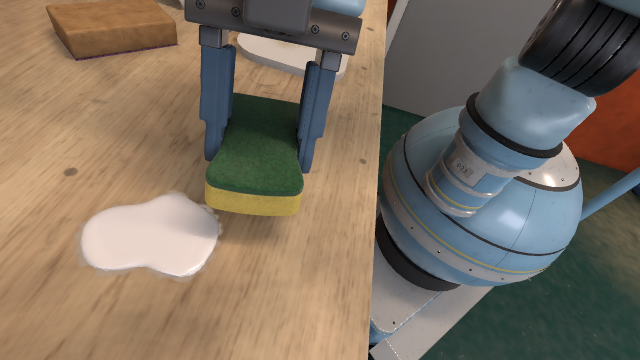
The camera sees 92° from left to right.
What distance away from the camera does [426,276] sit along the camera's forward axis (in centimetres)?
97.0

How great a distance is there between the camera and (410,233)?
2.655 ft

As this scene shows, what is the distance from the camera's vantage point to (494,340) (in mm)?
1187

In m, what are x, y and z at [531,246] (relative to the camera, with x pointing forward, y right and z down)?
(0.698, 0.479, 0.151)

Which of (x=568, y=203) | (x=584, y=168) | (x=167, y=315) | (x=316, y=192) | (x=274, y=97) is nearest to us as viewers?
(x=167, y=315)

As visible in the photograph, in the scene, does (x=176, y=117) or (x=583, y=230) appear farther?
(x=583, y=230)

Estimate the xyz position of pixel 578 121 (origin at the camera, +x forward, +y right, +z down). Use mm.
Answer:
(491, 412, -93)

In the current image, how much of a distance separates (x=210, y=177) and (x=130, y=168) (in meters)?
0.110

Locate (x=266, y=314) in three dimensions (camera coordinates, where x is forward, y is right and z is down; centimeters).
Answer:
(20.3, -3.5, 8.9)

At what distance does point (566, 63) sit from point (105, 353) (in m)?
0.615

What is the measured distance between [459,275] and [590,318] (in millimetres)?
1065

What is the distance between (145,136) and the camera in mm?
277

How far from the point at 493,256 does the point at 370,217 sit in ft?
1.919

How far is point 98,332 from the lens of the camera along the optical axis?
176mm

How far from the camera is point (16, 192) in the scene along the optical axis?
0.218 meters

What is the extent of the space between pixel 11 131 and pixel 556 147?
744mm

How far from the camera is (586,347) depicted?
1.258 meters

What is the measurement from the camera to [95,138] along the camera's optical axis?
0.864ft

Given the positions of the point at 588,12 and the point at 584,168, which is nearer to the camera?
the point at 588,12

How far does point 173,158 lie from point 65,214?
0.278 ft

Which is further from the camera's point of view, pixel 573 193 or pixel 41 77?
pixel 573 193

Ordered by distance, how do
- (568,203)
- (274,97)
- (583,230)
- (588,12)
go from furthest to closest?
(583,230) > (568,203) > (588,12) > (274,97)

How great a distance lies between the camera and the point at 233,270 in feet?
0.713
